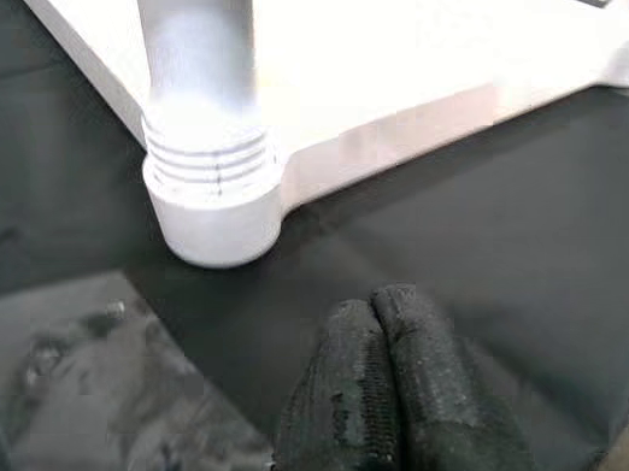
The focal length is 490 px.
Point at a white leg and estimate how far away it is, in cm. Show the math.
Position in the image: (211, 166)
Endpoints: (142, 120), (259, 114)
Apparent size = sqrt((259 - 142)^2 + (120 - 114)^2) = 117 px
True size: about 3.9 cm
Depth = focal length * true size / apparent size = 490 * 3.9 / 117 = 16.3 cm
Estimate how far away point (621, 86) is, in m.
0.358
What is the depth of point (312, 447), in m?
0.061
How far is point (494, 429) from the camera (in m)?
0.062
